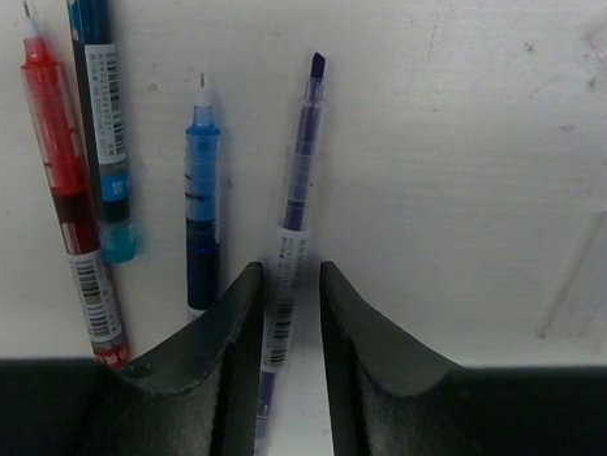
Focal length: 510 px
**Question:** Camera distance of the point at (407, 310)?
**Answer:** About 0.156 meters

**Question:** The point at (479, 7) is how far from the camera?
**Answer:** About 0.120 meters

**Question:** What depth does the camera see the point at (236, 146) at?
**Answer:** About 0.137 meters

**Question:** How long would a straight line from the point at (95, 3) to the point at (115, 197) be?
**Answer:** About 0.049 meters

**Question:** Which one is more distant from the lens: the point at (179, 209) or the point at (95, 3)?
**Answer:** The point at (179, 209)

